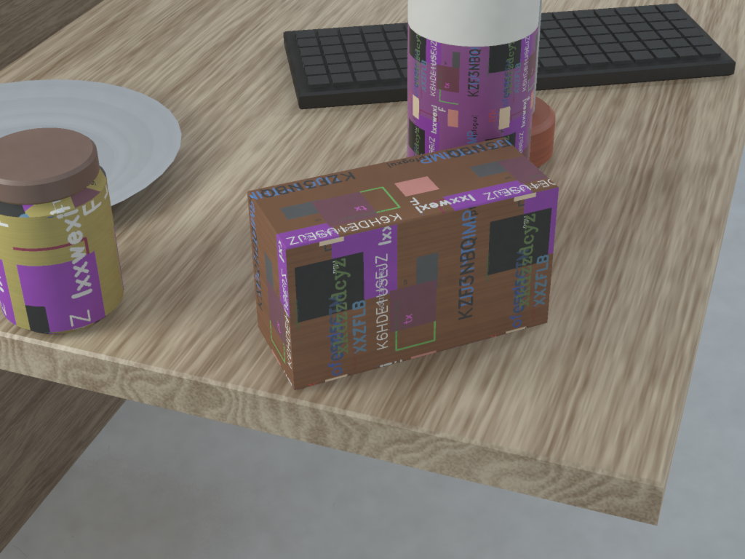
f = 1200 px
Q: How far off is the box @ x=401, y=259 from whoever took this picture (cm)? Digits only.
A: 64
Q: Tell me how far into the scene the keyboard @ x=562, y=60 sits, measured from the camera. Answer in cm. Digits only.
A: 98
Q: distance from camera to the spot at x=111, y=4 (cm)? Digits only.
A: 114
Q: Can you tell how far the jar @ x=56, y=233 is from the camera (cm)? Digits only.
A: 66
